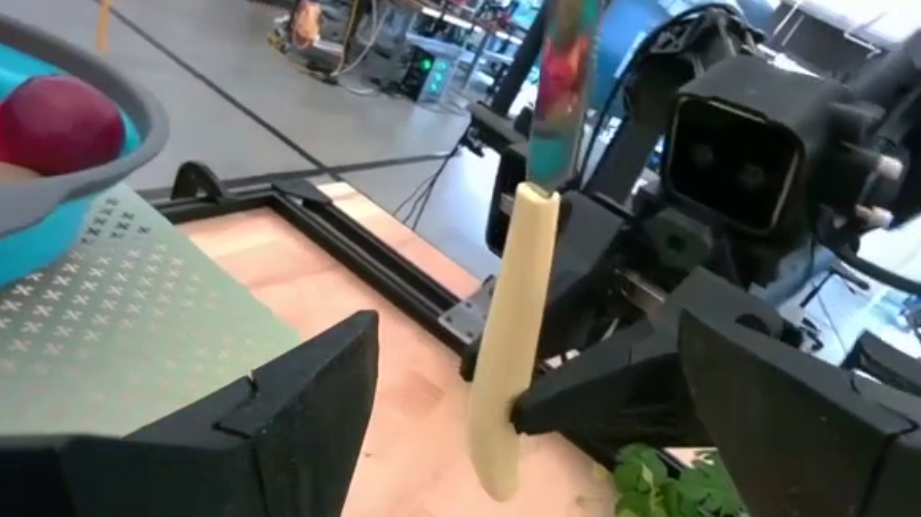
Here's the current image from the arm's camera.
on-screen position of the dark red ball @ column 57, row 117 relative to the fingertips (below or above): above
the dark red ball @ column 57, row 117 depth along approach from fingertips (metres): 0.140
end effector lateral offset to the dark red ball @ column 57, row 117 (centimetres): 20.5 left
